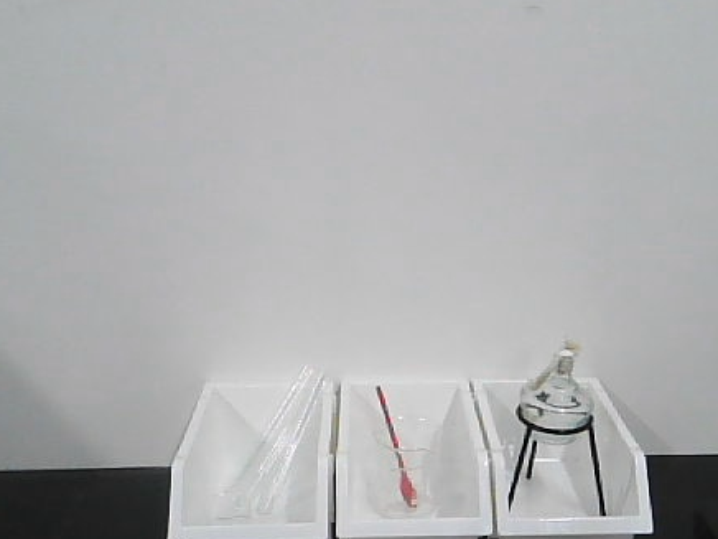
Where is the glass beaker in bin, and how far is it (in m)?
(404, 473), 0.923 m
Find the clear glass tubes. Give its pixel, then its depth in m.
(284, 442), 0.966 m
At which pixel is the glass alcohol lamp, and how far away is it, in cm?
(550, 417), 86.1 cm
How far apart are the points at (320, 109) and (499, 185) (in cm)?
21.0
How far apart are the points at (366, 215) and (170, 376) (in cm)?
30.2
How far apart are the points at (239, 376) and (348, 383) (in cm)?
13.0
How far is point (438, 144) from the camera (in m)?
0.87
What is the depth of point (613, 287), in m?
0.94
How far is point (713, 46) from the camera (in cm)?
84.5
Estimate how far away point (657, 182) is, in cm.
90.3
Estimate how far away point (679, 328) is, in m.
0.97
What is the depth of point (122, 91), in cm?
83.9
